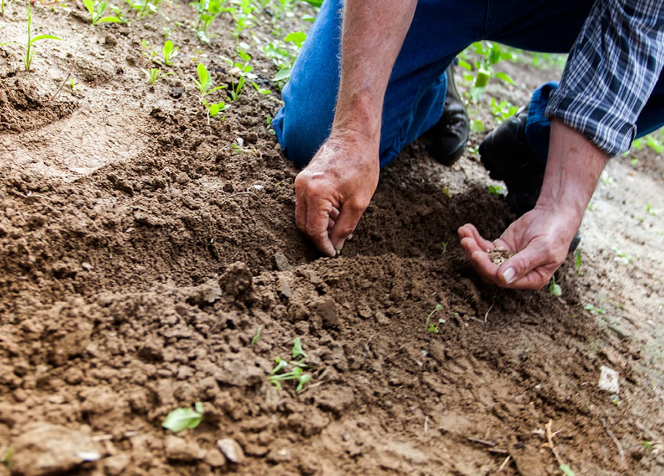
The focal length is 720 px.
the black boot at (515, 165) ↔ the small stone at (182, 449) distance (mm) ... 727
length (the small stone at (182, 449)) (mm) ... 38
the young plant sprout at (207, 91) longest visible dimension (mm) ... 78
farther target (the small stone at (182, 449), the young plant sprout at (207, 91)) ... young plant sprout
